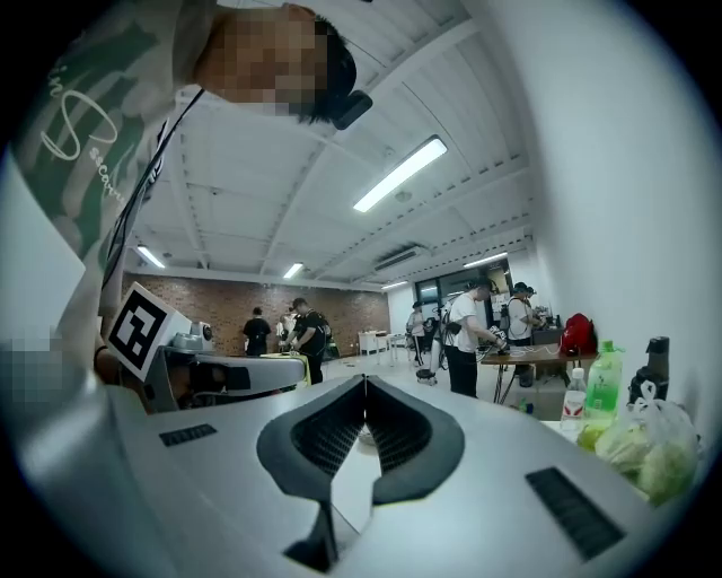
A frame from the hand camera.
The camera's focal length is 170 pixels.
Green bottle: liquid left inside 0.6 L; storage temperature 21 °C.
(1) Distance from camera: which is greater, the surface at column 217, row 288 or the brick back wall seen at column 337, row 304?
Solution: The brick back wall seen at column 337, row 304, by depth.
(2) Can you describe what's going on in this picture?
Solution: A fisheye view past a black-tipped gripper shows a person with a blurred face leaning in close, while several other people stand working at tables in a white-ceilinged room with a brick back wall.
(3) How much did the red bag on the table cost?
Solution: I can't tell from the photo what the red bag cost.
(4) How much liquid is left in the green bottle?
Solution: 0.6 L
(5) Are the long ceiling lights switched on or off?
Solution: The ceiling lights are switched on.
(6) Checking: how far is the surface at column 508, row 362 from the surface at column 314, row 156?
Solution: About 2.71 meters, straight-line.
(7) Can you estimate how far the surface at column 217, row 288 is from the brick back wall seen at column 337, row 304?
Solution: Roughly 3.58 meters.
